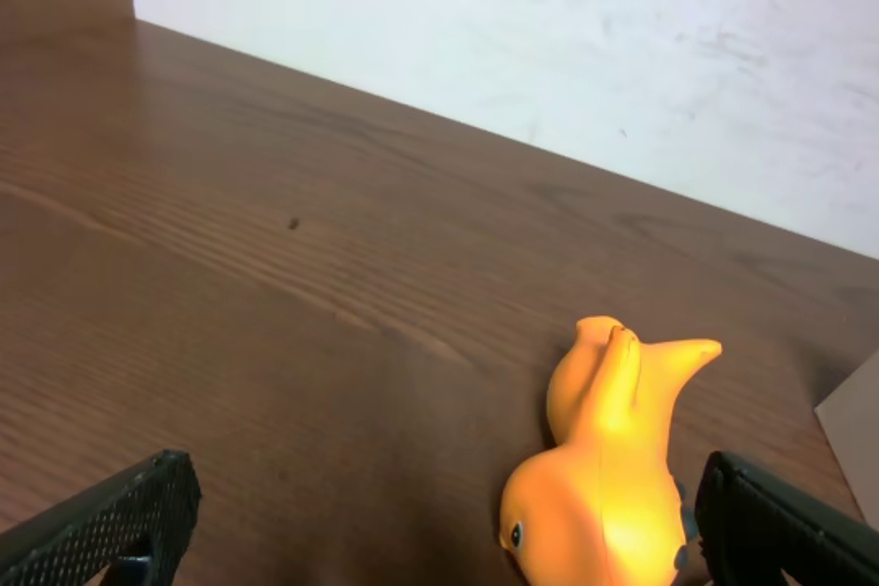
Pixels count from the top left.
<question>Is the fingertip distance to the orange plastic toy shorter than 0.07 m? (yes/no)</question>
<answer>No.</answer>
